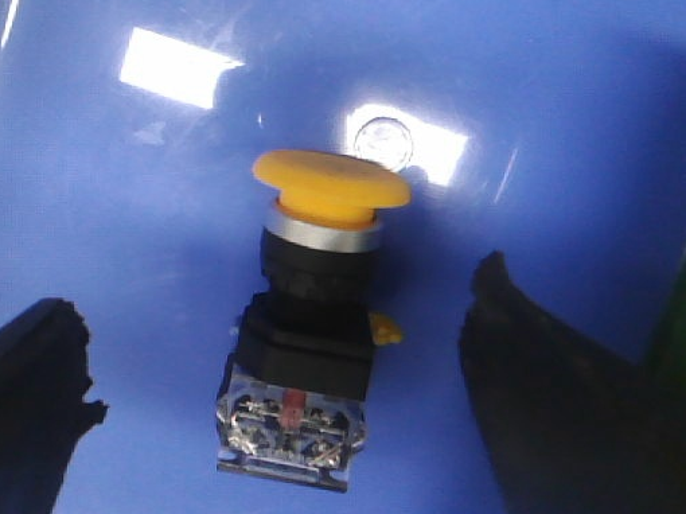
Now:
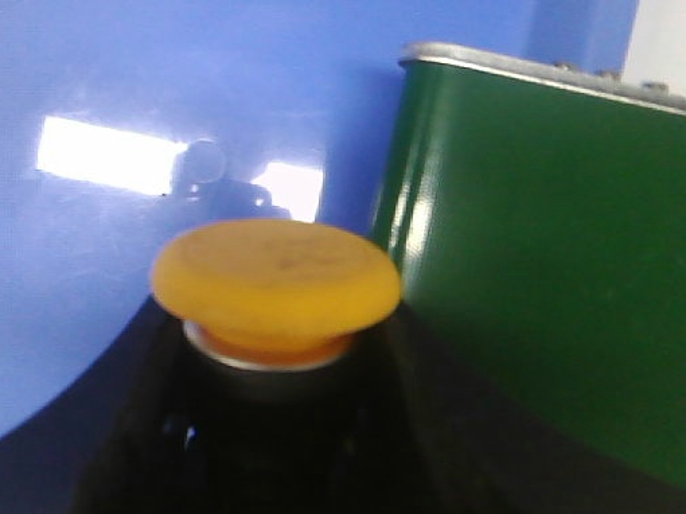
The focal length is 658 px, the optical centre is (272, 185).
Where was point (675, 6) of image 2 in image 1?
out of view
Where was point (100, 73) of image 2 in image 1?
[255, 7]
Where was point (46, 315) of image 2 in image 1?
[156, 317]
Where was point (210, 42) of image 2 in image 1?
out of view
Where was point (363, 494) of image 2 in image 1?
on the gripper
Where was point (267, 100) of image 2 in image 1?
[480, 66]
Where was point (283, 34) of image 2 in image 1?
out of view
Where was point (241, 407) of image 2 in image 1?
moved
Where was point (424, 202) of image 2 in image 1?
out of view
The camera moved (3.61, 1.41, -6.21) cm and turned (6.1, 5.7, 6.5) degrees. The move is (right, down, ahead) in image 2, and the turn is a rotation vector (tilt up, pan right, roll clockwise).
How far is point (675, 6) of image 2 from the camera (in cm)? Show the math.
In image 1: out of view, so can't triangulate
Depth ≈ 25.5 cm
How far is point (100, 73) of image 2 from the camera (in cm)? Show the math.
In image 1: (255, 7)
Lens distortion: small
With the camera's turn undone = (255, 7) rotated by (-6.1, -5.7, -6.5) degrees = (174, 86)
Disparity in x = 174 − 100 = 74 px
Pixels from centre = 174 − 272 = -98 px
Depth = (focal length × move right − pixels from centre × move ahead) / disparity = (658 × 3.61 − (-98) × (-6.21)) / 74 = (2375.38 − 608.58) / 74 = 1766.8 / 74 = 23.9 cm
